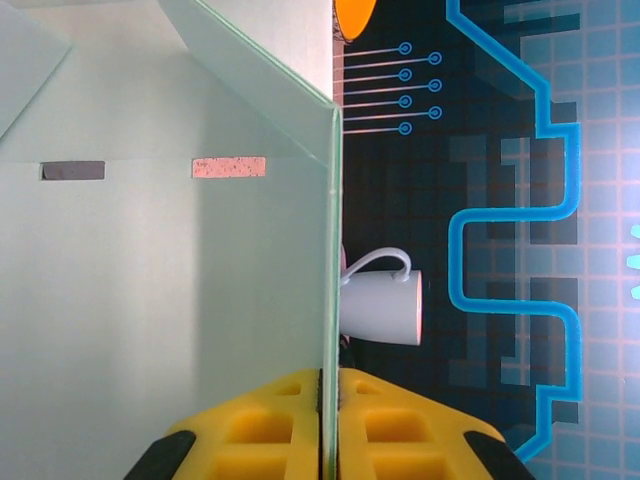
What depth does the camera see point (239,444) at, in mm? 59
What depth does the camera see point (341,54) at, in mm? 543
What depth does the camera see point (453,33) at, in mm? 514
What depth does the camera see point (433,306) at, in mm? 512
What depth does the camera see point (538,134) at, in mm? 484
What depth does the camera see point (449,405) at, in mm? 504
